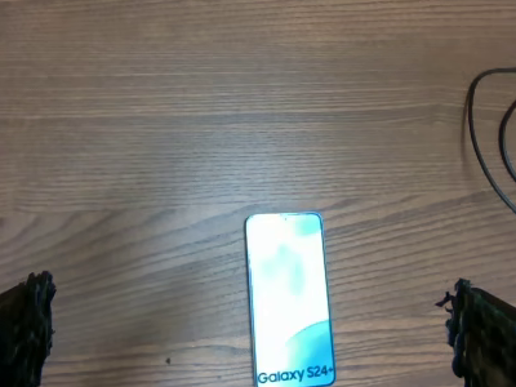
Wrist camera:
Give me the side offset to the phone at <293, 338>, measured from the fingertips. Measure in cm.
3.5 cm right.

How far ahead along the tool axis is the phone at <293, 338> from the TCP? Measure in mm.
198 mm.

